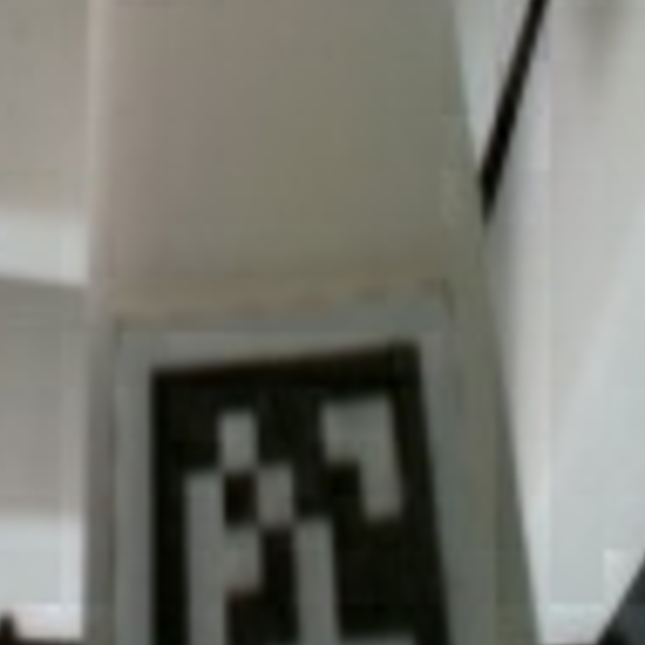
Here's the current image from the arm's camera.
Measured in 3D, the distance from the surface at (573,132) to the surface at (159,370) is 7.9 centimetres.
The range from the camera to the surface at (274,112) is 8.7 centimetres.
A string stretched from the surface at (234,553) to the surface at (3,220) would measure 5.5 centimetres.
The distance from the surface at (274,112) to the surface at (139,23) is 1.3 centimetres.
